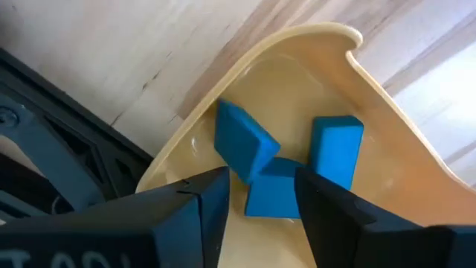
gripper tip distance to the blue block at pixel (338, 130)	4.9 cm.
